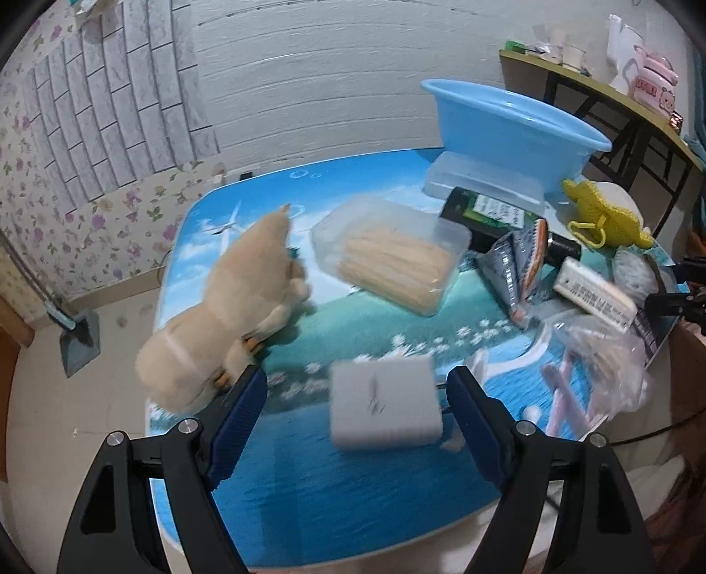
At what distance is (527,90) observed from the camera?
0.662 meters

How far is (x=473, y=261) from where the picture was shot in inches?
7.41

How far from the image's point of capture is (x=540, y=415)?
0.112 meters

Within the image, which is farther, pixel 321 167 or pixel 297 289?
pixel 321 167

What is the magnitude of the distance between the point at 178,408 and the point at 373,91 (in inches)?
31.93

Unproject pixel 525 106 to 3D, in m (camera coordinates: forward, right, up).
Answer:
(0.309, 0.269, 0.287)

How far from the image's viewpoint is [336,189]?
265mm

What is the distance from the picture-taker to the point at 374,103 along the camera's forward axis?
26.11 inches

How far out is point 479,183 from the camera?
8.43 inches

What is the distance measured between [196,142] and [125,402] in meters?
0.830

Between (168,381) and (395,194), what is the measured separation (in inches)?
9.24

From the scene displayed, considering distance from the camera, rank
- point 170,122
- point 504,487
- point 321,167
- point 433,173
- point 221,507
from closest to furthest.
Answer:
1. point 504,487
2. point 221,507
3. point 433,173
4. point 321,167
5. point 170,122

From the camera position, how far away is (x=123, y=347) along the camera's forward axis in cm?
75.0

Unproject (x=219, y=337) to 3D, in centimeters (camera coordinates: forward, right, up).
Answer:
(11.6, -6.1, -2.3)

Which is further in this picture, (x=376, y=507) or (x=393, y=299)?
(x=393, y=299)

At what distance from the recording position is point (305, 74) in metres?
0.558

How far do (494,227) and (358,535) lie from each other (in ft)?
0.669

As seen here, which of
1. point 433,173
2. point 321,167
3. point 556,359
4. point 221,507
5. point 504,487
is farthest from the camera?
point 321,167

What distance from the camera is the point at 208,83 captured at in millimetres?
497

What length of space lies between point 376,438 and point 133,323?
1.105 m

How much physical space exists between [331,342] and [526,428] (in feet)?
0.358

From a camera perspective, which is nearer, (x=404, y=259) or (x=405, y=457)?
(x=405, y=457)

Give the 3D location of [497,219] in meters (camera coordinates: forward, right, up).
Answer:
(0.186, 0.108, 0.051)
